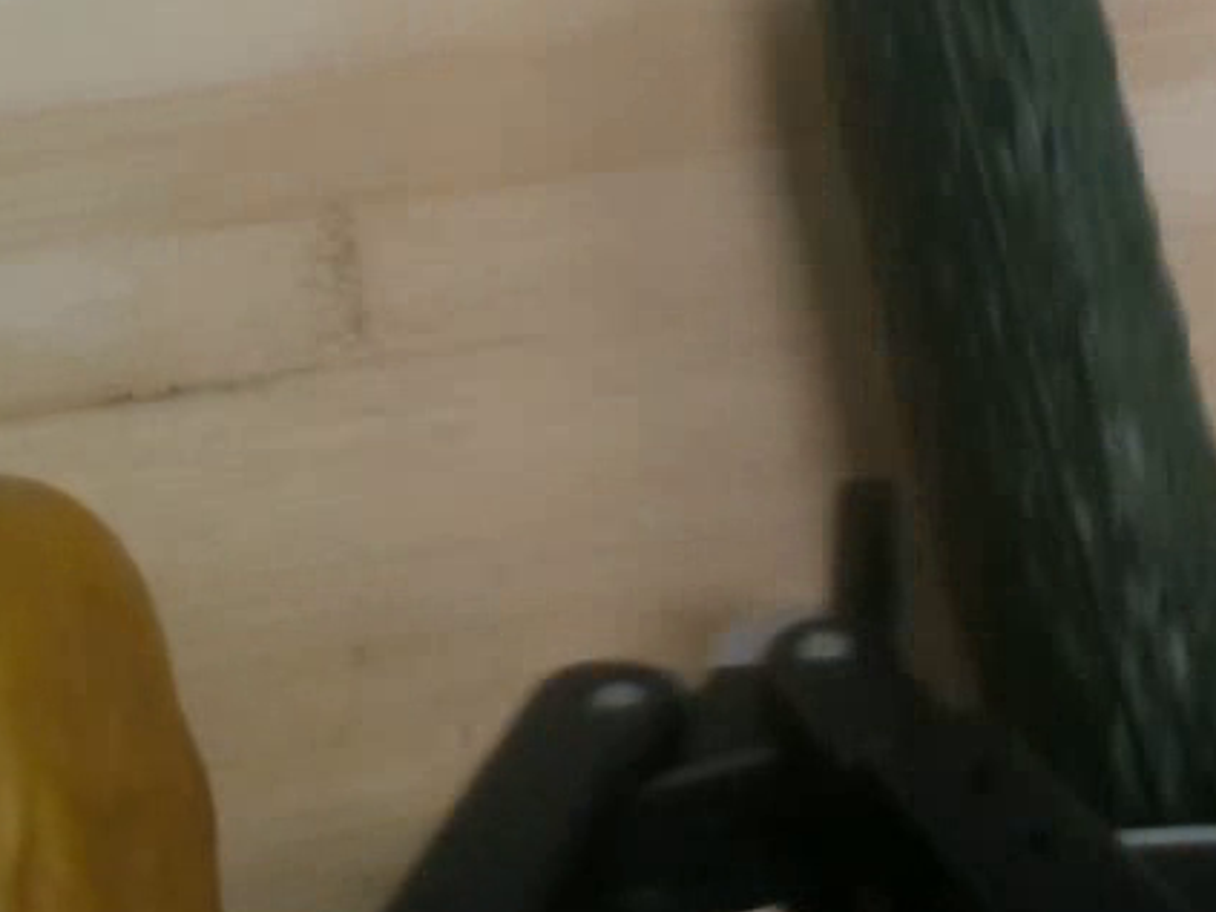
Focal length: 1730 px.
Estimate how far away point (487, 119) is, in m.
0.271
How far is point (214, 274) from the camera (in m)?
0.260
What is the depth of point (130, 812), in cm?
19.6
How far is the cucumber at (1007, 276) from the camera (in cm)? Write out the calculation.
Physical size: about 3.7 cm
Endpoints: (880, 311), (1160, 235)
Size in the image = sqrt((1160 - 880)^2 + (311 - 235)^2) = 290 px
Depth = focal length * physical size / size in the image = 1730 * 3.7 / 290 = 22.1 cm
